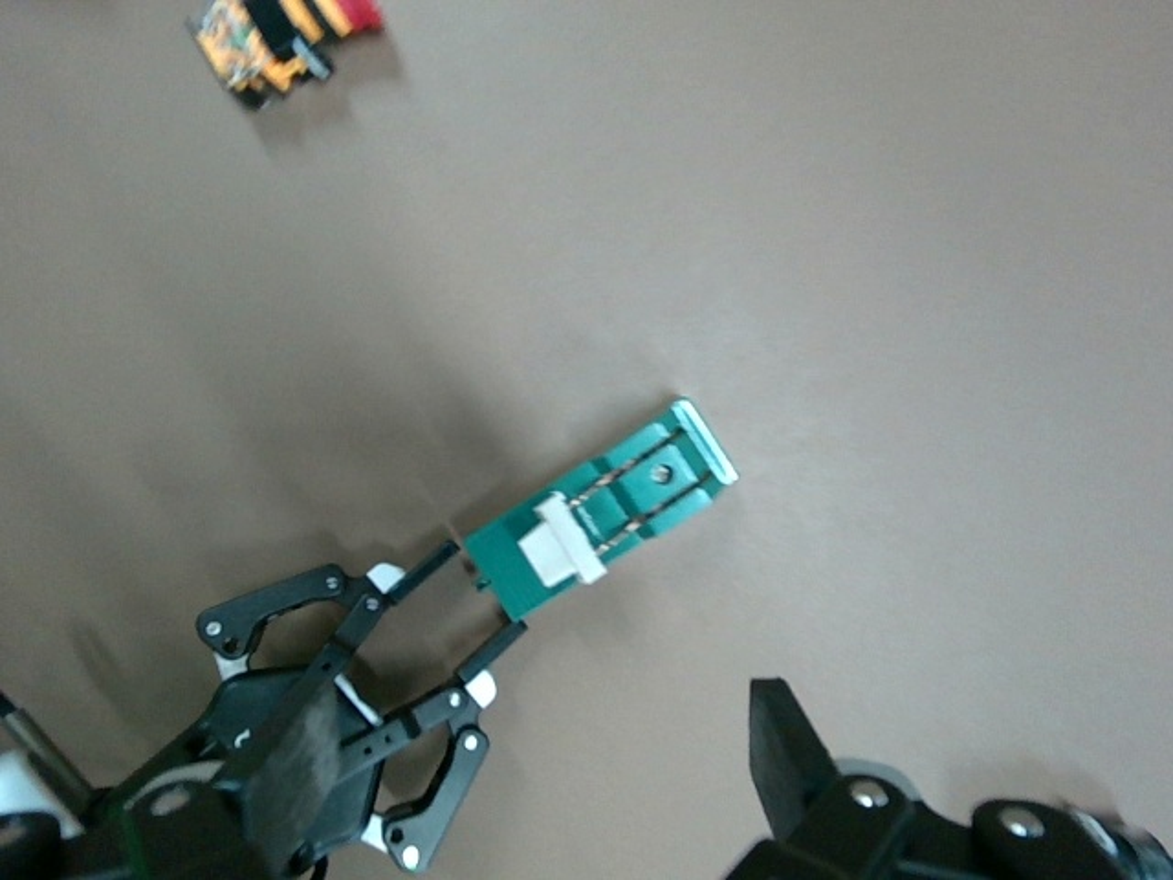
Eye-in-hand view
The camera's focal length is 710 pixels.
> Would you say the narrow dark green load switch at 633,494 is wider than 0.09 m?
no
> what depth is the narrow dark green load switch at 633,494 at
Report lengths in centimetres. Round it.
29 cm
